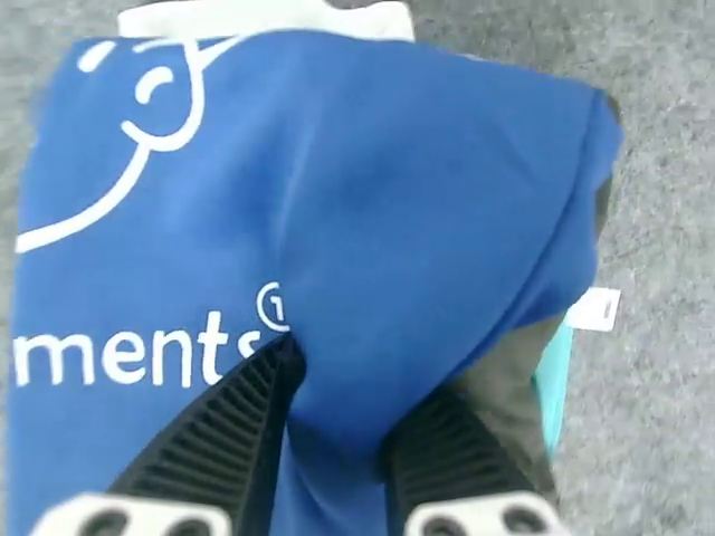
Q1. As seen in the photo, which lies farther from the camera: point x=589, y=474 or point x=419, y=461?
A1. point x=589, y=474

Q2. Could you figure out which of point x=601, y=343 and point x=230, y=491 is farther away?
A2. point x=601, y=343

Q3. Give me the range from the camera to point x=668, y=462. (in millimeters)
A3. 236 millimeters

